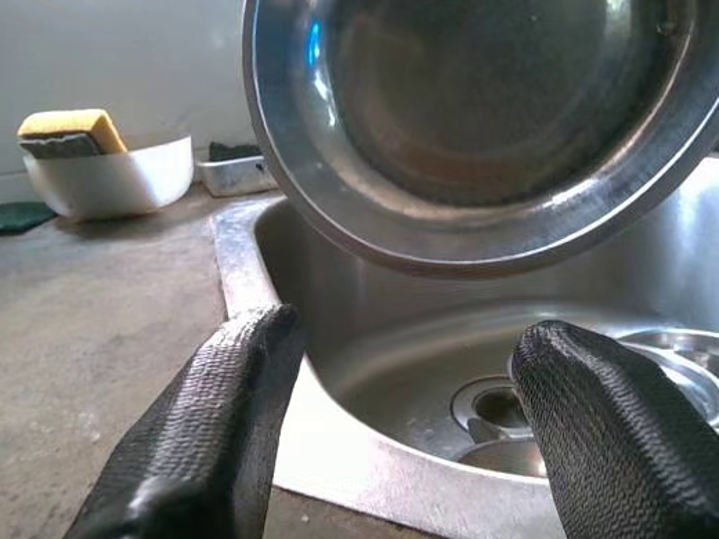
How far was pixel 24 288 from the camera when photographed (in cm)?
34.4

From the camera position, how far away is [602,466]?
0.071 meters

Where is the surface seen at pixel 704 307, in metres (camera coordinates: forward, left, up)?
(0.538, -0.338, -0.037)

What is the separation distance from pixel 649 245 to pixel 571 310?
0.348 ft

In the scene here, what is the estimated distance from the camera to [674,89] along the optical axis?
0.192 m

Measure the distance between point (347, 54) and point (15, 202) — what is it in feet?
1.384

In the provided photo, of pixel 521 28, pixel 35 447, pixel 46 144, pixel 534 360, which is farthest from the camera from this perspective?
pixel 46 144

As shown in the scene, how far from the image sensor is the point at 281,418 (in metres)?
0.092

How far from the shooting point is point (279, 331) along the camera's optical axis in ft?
0.302

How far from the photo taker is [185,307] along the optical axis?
29.7 centimetres

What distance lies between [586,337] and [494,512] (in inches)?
2.87

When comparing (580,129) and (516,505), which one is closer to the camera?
(516,505)

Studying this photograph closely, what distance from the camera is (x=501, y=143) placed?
0.226 m

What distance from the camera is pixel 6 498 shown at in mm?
168

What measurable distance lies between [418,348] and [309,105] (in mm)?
392

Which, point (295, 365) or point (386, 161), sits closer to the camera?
point (295, 365)

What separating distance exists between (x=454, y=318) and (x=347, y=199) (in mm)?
409

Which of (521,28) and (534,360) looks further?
(521,28)

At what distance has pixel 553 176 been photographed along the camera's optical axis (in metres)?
0.216

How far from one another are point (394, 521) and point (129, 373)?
0.141 m

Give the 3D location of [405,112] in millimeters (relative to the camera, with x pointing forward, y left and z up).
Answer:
(242, -20, 68)

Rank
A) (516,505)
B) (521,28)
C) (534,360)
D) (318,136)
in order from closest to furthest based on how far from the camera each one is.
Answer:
(534,360) < (516,505) < (521,28) < (318,136)

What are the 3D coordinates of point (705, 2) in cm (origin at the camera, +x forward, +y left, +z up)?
(17.6, -11.0, 8.5)
